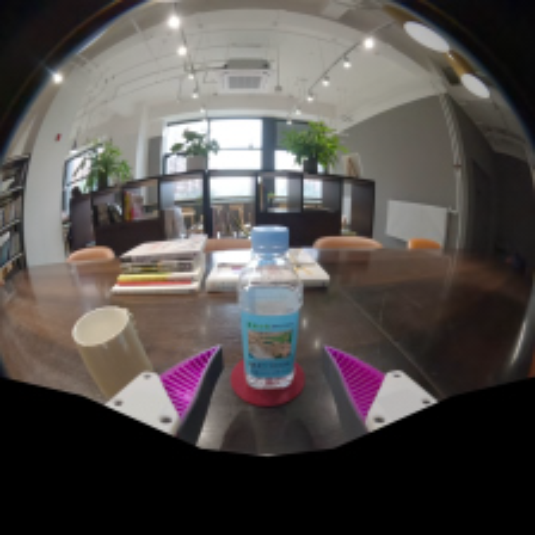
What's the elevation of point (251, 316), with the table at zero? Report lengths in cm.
~10.6cm
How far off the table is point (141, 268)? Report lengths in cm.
~4.7cm
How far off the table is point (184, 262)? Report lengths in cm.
~5.7cm
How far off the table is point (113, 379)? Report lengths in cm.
~4.6cm
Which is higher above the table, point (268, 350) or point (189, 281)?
point (268, 350)
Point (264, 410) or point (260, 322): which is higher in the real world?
point (260, 322)
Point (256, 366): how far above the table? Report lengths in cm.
~4.6cm
